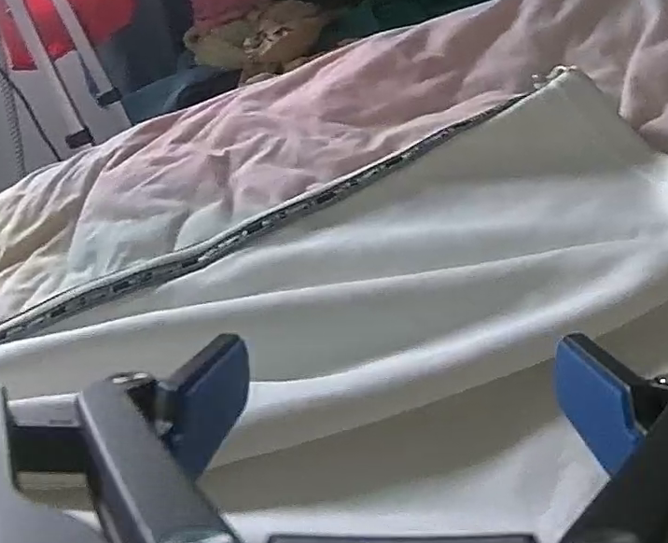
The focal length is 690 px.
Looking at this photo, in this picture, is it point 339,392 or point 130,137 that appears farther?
point 130,137

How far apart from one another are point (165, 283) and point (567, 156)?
0.28m

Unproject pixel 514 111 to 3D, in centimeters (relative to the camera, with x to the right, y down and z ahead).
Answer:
(12.9, -11.4, 47.5)

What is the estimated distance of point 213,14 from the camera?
1412 millimetres

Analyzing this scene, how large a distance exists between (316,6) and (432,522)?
1.19m

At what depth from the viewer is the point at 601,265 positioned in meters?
0.32

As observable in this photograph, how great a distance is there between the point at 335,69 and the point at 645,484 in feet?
1.93

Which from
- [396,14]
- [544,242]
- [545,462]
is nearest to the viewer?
[545,462]

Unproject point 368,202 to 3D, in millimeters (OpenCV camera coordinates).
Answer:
(24, -47, 474)

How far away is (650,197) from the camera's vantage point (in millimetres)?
378

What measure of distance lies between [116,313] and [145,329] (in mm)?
54

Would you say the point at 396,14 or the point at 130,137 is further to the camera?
the point at 396,14

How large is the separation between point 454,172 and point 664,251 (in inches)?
7.57

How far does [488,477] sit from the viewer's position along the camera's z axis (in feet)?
0.90

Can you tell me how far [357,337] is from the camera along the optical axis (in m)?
0.37

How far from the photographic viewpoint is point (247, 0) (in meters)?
1.39

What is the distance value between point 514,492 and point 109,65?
4.693ft

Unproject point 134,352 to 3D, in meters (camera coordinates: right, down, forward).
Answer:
(-0.123, 0.051, 0.416)

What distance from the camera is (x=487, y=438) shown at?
28.9 centimetres

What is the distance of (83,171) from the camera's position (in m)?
0.67

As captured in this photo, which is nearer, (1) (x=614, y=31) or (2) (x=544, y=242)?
(2) (x=544, y=242)

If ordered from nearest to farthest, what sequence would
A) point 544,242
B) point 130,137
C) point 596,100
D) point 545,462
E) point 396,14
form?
point 545,462 < point 544,242 < point 596,100 < point 130,137 < point 396,14

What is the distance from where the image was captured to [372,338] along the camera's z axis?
364mm
